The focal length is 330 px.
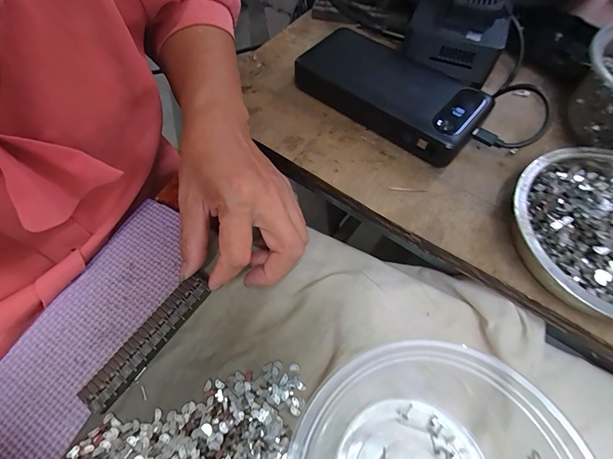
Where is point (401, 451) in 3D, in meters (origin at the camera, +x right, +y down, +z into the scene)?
(0.056, 0.131, 0.194)

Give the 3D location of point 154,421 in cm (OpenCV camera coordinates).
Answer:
(-9.1, 11.5, 19.7)

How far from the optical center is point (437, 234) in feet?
0.751

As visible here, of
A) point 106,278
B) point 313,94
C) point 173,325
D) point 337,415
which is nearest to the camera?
point 337,415

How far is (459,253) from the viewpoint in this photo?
0.725 ft

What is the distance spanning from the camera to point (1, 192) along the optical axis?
187 millimetres

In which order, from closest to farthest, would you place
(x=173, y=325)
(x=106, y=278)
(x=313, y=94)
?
1. (x=173, y=325)
2. (x=106, y=278)
3. (x=313, y=94)

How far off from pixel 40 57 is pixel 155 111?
0.309 ft

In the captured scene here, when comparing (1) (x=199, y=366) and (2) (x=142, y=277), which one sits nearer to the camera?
(1) (x=199, y=366)

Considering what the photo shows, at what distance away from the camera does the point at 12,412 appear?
20.3 cm

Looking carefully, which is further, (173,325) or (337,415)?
(173,325)

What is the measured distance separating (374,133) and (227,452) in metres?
0.245

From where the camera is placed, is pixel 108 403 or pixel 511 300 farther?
pixel 511 300

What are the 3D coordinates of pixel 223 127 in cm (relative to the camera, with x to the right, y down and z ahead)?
(-5.8, -7.1, 22.9)

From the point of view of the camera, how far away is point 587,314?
0.197 m

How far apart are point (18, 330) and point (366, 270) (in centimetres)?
25.0

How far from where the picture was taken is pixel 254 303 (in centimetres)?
23.2

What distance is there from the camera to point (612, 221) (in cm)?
18.9

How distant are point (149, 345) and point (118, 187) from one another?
0.414 feet

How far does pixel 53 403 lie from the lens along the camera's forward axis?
20.5 centimetres

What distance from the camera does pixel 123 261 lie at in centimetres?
25.1

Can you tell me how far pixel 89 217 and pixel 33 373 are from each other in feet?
0.362

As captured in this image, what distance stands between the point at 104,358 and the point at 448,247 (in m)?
0.242
